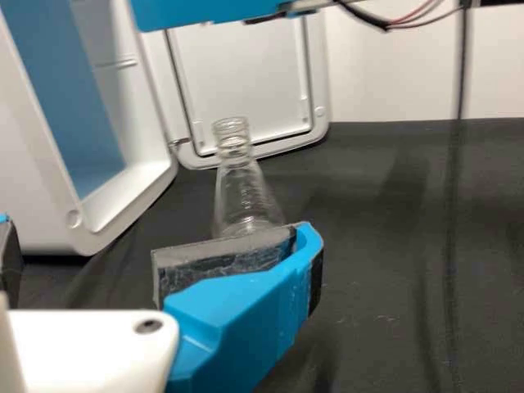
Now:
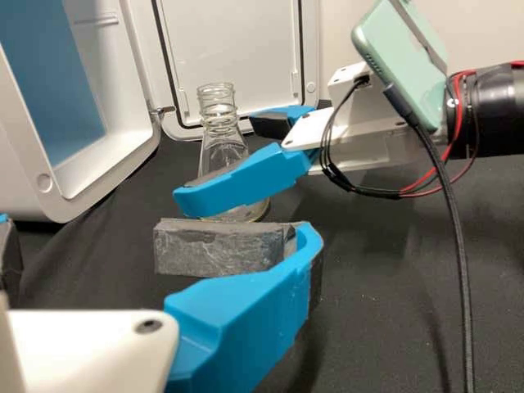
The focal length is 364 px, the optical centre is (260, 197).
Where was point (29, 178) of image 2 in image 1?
[59, 215]
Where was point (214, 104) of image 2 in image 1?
[229, 137]
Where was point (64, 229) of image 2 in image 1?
[91, 261]
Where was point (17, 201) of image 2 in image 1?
[48, 237]
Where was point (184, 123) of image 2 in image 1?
[200, 152]
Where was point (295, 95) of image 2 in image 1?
[305, 120]
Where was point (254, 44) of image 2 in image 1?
[263, 75]
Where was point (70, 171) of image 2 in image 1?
[94, 205]
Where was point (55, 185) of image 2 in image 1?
[83, 220]
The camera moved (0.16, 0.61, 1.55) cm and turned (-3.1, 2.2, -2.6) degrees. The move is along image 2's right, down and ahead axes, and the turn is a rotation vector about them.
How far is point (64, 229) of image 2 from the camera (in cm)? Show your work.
Same point in image 1: (91, 261)
Lens distortion: small
Corrected for the turn = (91, 261) rotated by (3.1, -2.2, 2.6) degrees = (73, 234)
Shift in x = 73 - 64 = 9 px, too small to triangulate
Estimated depth: about 38.8 cm
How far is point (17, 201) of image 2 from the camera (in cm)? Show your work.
Same point in image 1: (48, 237)
Lens distortion: too large to triangulate
Estimated depth: about 36.7 cm
